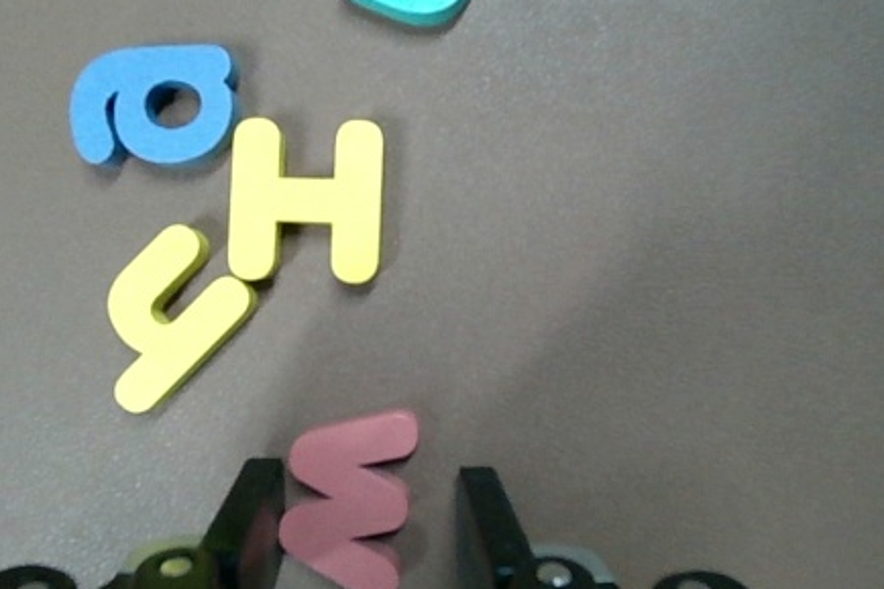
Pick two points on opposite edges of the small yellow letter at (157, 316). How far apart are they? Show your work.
Actual size ≈ 2.4 cm
Opposite edges: (118, 277), (203, 362)
Apparent size = sqrt((203 - 118)^2 + (362 - 277)^2) = 120 px
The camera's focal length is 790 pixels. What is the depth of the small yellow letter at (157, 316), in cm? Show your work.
Distance from the camera = focal length * actual size / apparent size = 790 * 2.4 / 120 = 15.8 cm
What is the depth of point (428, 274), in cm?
15.9
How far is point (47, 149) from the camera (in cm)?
16.5
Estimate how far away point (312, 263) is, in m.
0.160
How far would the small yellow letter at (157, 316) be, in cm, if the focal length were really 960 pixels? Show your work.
Distance from the camera = focal length * actual size / apparent size = 960 * 2.4 / 120 = 19.2 cm
